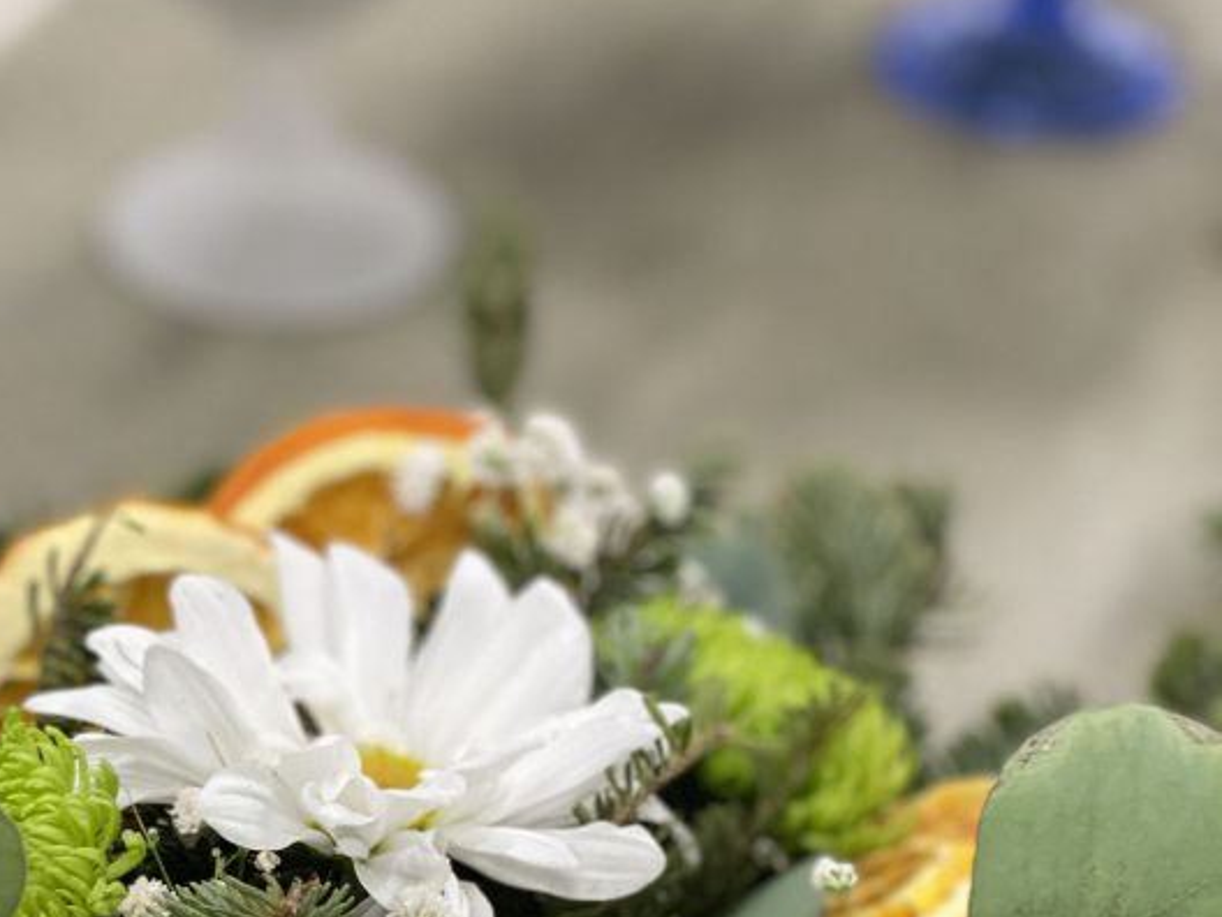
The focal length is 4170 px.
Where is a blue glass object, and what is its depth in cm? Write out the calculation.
Position in the image: (1028, 59)
Endpoints: (878, 42), (1181, 75)
Size in pixels = sqrt((1181 - 878)**2 + (75 - 42)**2) = 305 px
Physical size ~ 7.9 cm
Depth = focal length * physical size / size in pixels = 4170 * 7.9 / 305 = 108.0 cm
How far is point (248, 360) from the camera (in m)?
0.946
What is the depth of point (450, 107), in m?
1.073
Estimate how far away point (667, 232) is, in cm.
100.2
